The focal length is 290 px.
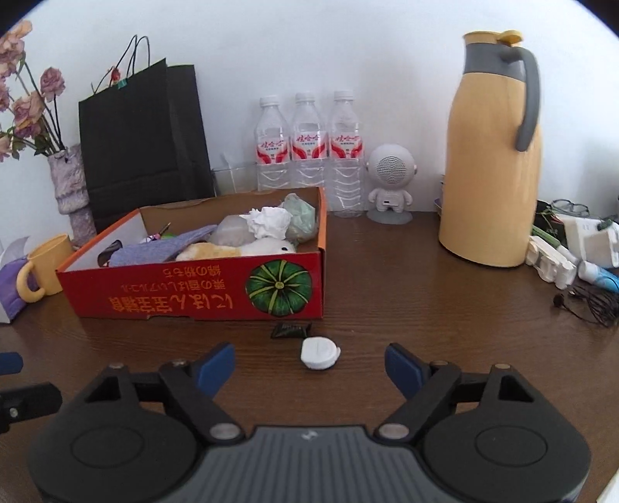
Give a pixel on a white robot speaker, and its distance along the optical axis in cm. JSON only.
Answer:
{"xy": [389, 182], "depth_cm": 45.0}

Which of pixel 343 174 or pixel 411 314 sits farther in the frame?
pixel 343 174

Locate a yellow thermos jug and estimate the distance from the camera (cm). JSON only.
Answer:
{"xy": [491, 155], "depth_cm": 27.0}

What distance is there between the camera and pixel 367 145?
48.1cm

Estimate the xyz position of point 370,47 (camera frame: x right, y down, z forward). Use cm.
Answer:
(10.6, -41.3, 38.2)

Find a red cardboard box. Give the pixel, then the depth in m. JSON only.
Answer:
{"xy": [185, 294], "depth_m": 0.257}

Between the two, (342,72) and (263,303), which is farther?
(342,72)

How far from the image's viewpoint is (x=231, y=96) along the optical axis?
1.478 feet

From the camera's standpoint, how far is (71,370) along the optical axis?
213 mm

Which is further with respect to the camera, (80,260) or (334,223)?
(334,223)

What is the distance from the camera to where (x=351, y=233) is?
44.6cm

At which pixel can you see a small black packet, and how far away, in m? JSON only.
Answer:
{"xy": [291, 330], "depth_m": 0.252}

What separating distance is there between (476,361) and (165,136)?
519mm

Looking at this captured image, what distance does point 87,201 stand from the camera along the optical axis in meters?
0.484

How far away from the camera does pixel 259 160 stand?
464 mm

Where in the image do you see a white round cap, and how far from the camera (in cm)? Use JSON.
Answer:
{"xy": [320, 353], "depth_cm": 22.1}

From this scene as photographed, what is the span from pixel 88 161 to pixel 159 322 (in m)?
0.430

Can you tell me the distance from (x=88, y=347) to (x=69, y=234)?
0.649m

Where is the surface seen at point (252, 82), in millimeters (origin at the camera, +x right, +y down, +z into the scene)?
(-108, -363, 435)

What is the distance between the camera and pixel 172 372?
7.9 centimetres

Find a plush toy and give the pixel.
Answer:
[240, 250]

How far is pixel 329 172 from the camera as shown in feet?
1.542

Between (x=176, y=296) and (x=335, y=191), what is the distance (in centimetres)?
33.3
